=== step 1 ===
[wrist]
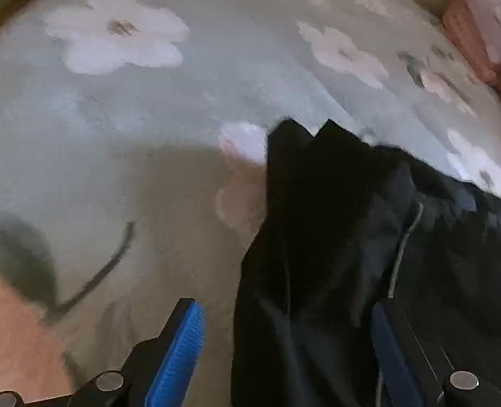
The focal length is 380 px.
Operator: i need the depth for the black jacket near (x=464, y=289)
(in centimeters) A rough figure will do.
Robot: 21
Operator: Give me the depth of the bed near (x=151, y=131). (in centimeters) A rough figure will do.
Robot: 34
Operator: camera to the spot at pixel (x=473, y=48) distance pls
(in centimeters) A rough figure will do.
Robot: 114
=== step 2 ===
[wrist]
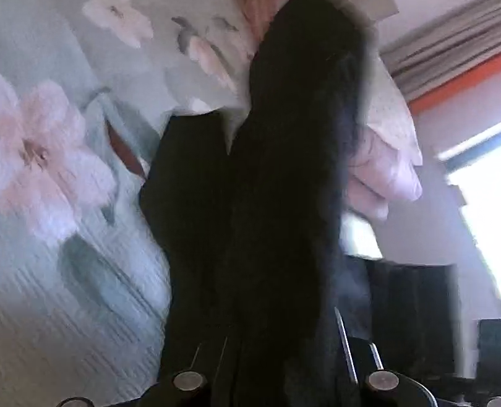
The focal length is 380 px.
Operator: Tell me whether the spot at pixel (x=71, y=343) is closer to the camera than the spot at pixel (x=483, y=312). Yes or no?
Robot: Yes
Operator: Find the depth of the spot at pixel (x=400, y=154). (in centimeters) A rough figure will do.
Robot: 122
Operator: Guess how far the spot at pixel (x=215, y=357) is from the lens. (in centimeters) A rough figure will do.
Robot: 9
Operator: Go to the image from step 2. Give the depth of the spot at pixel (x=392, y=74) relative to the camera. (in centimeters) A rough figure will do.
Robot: 223
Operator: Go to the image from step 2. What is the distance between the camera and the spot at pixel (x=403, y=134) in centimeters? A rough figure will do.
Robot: 118
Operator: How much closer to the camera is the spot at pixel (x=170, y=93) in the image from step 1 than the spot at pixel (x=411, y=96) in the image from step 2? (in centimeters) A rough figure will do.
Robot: 172
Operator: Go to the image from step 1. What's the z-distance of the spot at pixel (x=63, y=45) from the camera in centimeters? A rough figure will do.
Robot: 37
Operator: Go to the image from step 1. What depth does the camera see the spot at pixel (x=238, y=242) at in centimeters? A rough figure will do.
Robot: 31
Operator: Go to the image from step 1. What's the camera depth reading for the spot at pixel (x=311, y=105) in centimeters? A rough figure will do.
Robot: 48
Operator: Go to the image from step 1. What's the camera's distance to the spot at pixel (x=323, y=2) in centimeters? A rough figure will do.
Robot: 81
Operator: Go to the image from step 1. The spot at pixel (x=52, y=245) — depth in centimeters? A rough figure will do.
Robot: 24
